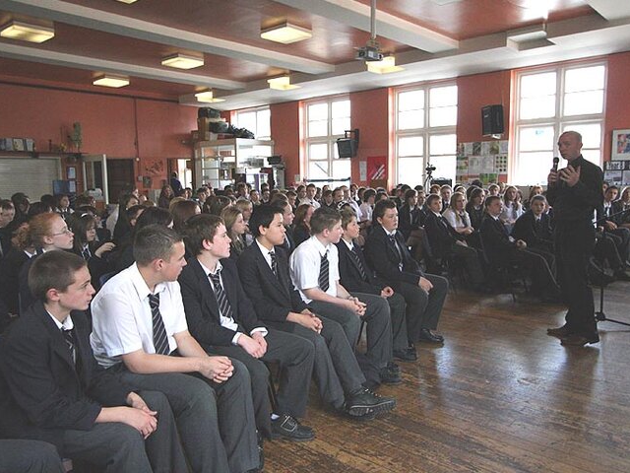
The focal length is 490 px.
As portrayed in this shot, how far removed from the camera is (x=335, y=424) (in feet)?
9.30

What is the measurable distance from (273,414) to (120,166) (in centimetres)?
1226

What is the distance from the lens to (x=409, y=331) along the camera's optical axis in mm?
3919

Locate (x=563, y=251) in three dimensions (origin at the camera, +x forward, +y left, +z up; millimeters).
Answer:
(4031, -2038, -125)

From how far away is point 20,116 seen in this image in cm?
1152

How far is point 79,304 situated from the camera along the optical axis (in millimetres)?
1895

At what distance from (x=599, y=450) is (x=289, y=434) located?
1592mm

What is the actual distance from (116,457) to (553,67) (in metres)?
10.5

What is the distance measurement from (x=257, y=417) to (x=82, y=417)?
3.24 feet

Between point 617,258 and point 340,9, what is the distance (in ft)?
15.9

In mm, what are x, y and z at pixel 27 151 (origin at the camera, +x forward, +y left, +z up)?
(11306, 6577, 1946)

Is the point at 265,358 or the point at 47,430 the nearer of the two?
the point at 47,430

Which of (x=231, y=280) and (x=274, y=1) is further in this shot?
(x=274, y=1)

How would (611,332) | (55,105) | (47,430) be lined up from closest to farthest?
1. (47,430)
2. (611,332)
3. (55,105)

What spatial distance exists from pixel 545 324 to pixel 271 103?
11487 mm

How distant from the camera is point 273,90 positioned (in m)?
12.2

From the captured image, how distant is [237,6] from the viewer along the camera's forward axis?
6862 mm

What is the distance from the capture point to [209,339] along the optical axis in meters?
2.56

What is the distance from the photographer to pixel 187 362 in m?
2.22

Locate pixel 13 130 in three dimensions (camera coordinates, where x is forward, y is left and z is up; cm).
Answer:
(1142, 696, 244)

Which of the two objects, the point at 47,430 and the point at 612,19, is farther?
the point at 612,19

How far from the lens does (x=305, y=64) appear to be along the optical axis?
33.4 ft

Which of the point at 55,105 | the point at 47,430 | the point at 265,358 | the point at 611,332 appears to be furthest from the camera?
the point at 55,105
